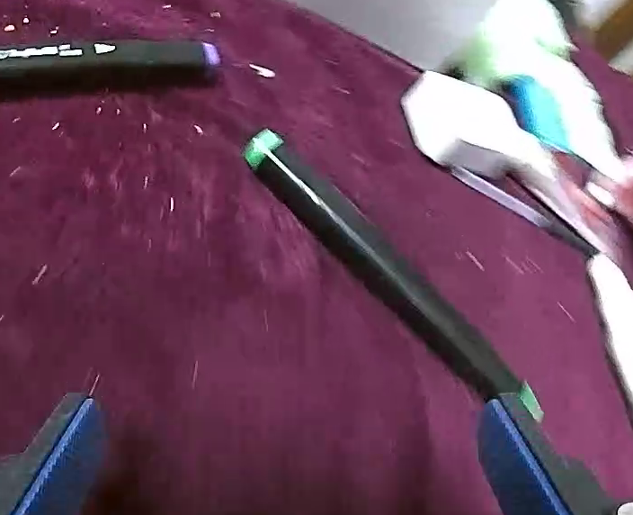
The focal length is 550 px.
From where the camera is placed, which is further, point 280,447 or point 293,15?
point 293,15

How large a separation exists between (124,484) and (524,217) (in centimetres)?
23.0

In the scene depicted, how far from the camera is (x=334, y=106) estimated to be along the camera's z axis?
239 mm

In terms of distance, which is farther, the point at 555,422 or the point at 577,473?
the point at 555,422

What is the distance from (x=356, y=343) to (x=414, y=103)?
123mm

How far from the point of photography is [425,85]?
24.7 centimetres

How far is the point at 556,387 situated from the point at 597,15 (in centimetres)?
148.7

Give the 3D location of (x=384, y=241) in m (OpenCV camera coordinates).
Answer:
(0.025, -0.006, 0.202)

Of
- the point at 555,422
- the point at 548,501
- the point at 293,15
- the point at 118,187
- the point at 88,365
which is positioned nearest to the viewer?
the point at 548,501

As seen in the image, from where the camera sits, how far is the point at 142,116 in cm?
18.7

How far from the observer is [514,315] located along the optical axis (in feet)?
0.78

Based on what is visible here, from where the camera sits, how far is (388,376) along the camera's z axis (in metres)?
0.19

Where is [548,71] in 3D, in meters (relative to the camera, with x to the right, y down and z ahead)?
(0.159, -0.126, 0.339)

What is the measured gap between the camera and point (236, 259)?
181 mm

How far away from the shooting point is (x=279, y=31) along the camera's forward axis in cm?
24.4

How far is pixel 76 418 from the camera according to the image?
99 mm

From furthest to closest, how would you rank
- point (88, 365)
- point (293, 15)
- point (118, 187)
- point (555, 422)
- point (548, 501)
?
point (293, 15) → point (555, 422) → point (118, 187) → point (88, 365) → point (548, 501)

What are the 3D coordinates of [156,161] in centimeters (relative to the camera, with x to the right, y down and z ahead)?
(-5.5, -3.3, 18.2)

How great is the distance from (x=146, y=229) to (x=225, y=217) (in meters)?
0.03

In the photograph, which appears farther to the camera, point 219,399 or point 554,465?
point 219,399

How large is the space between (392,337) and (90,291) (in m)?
0.11

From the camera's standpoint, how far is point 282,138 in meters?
0.22

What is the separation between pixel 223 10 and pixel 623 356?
0.26m
